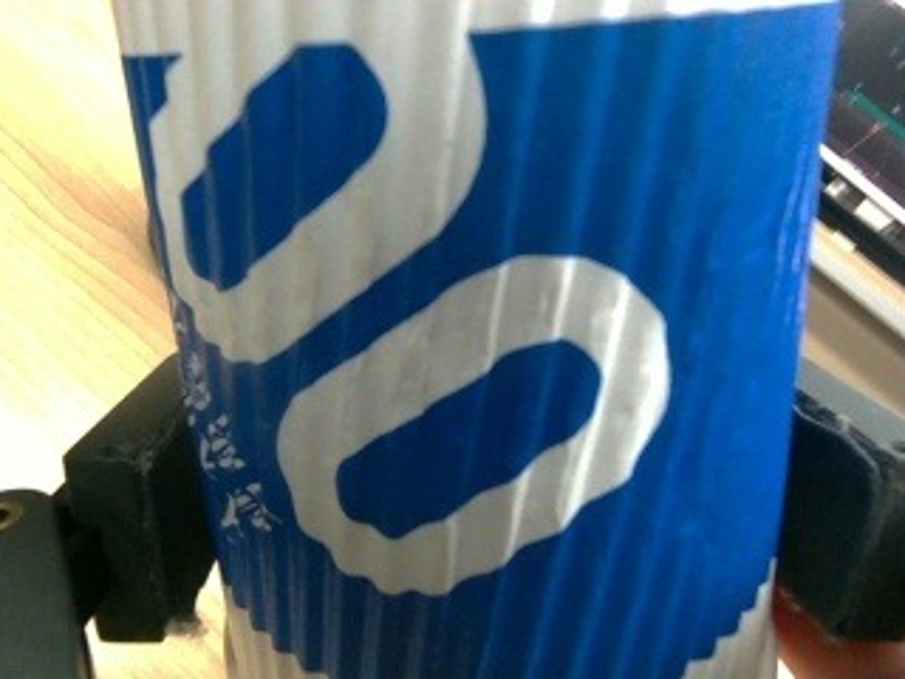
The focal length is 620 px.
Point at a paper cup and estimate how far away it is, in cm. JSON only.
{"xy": [482, 190], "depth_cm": 4.3}
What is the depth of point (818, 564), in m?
0.071
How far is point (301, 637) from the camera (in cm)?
5.9
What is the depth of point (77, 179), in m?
0.237
